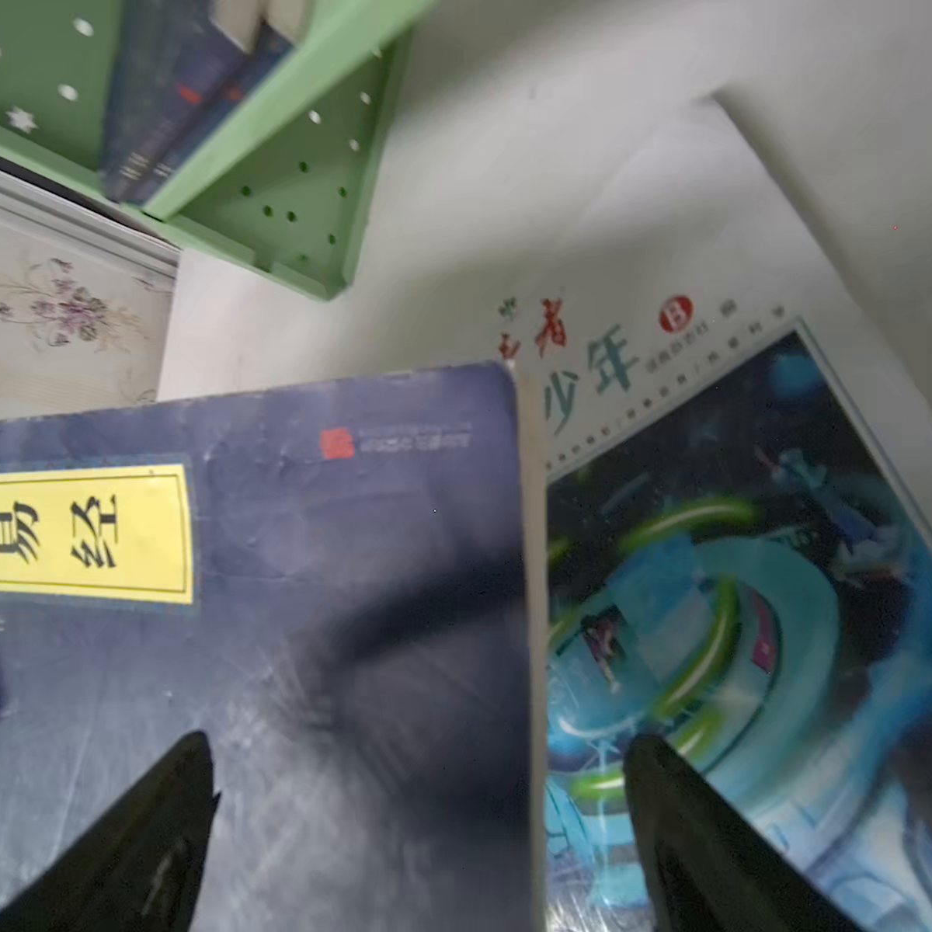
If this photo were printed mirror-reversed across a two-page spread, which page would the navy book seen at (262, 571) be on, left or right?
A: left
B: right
B
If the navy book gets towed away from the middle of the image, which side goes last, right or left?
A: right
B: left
A
